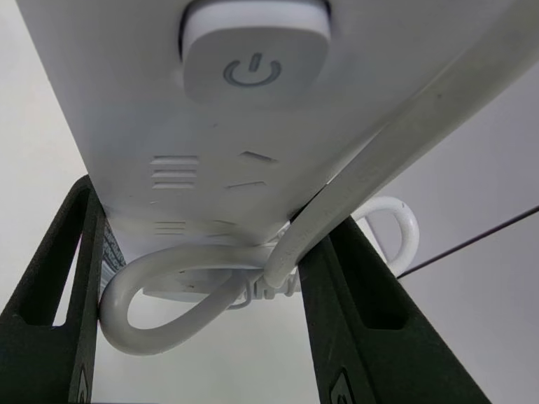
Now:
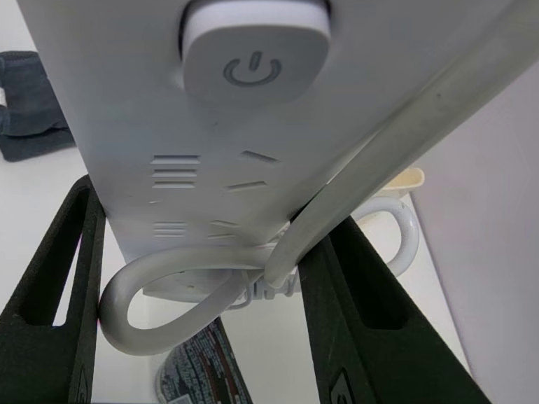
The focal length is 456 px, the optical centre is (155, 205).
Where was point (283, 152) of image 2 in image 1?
on the gripper
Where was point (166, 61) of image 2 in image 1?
on the gripper
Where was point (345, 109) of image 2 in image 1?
on the gripper
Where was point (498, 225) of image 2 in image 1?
hidden
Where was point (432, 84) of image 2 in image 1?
on the gripper
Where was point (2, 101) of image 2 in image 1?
out of view
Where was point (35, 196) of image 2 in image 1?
out of view
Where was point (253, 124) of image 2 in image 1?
on the gripper
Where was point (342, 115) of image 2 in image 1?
on the gripper
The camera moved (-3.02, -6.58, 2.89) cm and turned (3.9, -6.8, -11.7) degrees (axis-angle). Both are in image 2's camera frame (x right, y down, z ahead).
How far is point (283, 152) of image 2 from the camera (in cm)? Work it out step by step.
Same point in image 1: it moves with the camera, so can't triangulate
Depth by eye ≈ 8.4 cm
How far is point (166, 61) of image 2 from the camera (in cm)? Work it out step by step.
Same point in image 1: it moves with the camera, so can't triangulate
Depth by eye ≈ 6.4 cm
